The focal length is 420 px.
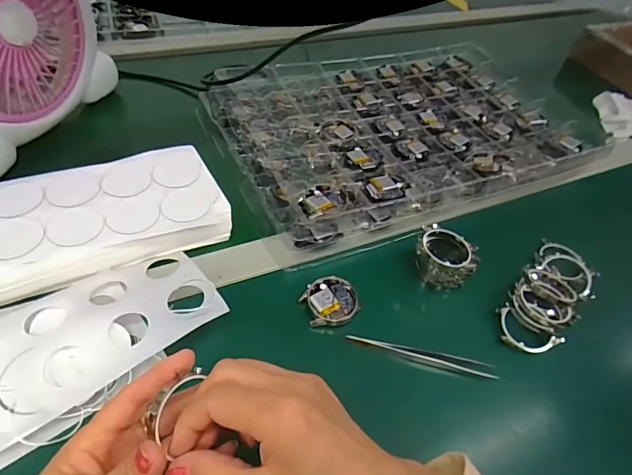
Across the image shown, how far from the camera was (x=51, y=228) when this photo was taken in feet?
1.154

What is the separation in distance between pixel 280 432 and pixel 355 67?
54.6 centimetres

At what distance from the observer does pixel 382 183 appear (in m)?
0.447

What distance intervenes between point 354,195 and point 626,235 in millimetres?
307

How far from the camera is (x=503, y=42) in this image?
1139 mm

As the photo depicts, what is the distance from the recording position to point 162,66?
65.9 cm

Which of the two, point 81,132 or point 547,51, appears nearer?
point 81,132

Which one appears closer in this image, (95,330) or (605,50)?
(95,330)

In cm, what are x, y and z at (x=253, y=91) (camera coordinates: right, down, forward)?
(-8.3, -19.5, 55.6)

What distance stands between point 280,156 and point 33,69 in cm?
27.0

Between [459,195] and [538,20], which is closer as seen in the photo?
[459,195]

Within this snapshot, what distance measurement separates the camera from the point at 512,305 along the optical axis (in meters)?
0.379

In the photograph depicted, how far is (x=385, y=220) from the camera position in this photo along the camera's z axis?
0.438 m

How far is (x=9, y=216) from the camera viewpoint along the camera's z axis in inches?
13.97

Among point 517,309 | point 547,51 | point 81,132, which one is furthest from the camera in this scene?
point 547,51

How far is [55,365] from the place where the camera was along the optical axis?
29.5cm

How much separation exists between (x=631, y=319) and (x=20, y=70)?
27.49 inches

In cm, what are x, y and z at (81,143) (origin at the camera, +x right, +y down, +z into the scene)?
(-31.4, -12.6, 55.6)

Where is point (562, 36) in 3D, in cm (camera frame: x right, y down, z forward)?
(58.7, -47.7, 98.9)

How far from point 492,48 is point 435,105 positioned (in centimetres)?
75.9

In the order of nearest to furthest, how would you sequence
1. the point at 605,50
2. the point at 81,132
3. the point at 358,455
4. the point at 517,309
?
the point at 358,455
the point at 517,309
the point at 81,132
the point at 605,50

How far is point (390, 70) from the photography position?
61.9 centimetres

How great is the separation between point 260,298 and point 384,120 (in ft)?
0.965
